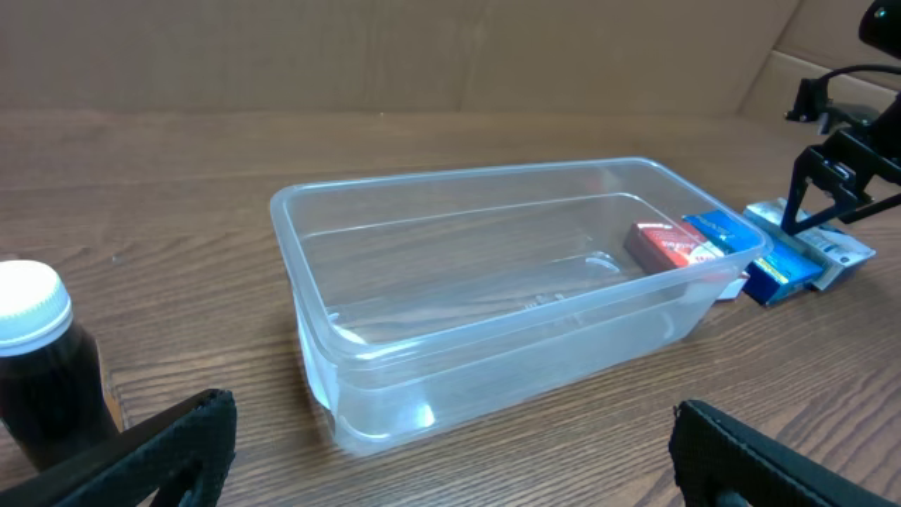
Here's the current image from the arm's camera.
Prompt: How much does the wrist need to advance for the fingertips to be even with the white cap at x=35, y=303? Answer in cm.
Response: 6.2 cm

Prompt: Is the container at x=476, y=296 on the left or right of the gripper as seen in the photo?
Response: Right

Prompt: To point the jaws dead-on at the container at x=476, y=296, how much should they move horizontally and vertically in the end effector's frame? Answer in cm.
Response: Right 1.9 cm, down 11.7 cm

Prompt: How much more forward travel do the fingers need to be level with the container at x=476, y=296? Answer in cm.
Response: 24.1 cm

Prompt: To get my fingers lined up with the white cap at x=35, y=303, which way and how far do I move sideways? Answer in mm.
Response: Left 143 mm

